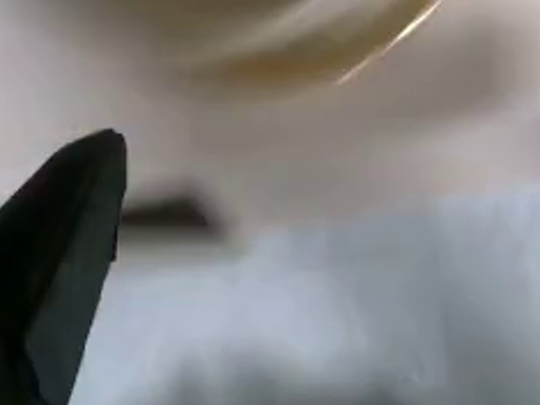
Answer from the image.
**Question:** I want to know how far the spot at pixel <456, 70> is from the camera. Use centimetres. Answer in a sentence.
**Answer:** From where the picture was taken, the spot at pixel <456, 70> is about 24.0 centimetres away.

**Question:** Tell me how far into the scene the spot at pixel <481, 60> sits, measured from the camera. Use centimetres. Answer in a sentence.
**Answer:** Looking through the camera, the spot at pixel <481, 60> is about 23.7 centimetres away.

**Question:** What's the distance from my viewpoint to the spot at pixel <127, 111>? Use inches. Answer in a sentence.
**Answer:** The spot at pixel <127, 111> has a depth from the camera of 11.3 inches.

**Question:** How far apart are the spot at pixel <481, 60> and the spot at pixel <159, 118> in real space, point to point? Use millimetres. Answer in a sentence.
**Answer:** The spot at pixel <481, 60> and the spot at pixel <159, 118> are 119 millimetres apart.

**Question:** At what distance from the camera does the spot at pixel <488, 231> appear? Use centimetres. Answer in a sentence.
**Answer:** The z-distance from the camera to the spot at pixel <488, 231> is 62.7 centimetres.

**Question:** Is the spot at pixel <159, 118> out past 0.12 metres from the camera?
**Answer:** yes

